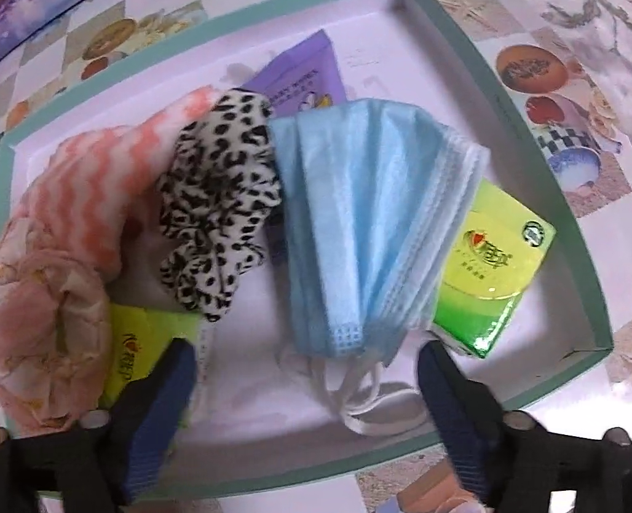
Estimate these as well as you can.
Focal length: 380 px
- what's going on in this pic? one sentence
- A gripper is held over a shallow green-rimmed box containing a face mask, hair scrunchies and small packets, on a patterned tablecloth.
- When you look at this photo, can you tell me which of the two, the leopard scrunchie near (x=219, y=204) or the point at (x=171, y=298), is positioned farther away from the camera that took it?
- The point at (x=171, y=298).
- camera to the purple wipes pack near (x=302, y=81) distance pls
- Around 16.3 cm.
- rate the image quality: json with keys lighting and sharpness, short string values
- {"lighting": "bright, a bit washed out in places", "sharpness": "slightly soft"}
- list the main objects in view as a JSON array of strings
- ["shallow box with green rim", "blue face mask", "leopard print scrunchie", "coral and white zigzag cloth", "pink floral scrunchie", "purple packet", "two yellow-green packets", "patterned tablecloth", "gripper fingers"]
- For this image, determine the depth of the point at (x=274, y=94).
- Around 16.7 cm.
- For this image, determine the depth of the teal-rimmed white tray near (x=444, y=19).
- Around 16.8 cm.
